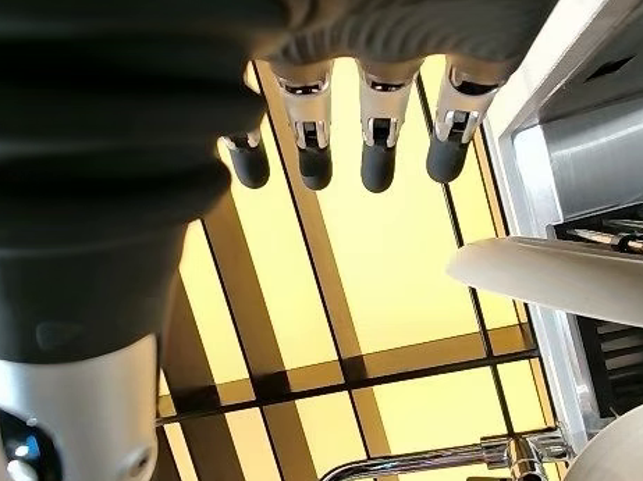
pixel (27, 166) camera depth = 49 millimeters.
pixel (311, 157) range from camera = 179 millimeters.
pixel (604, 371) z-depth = 475 millimeters.
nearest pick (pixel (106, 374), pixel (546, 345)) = Pixel (106, 374).
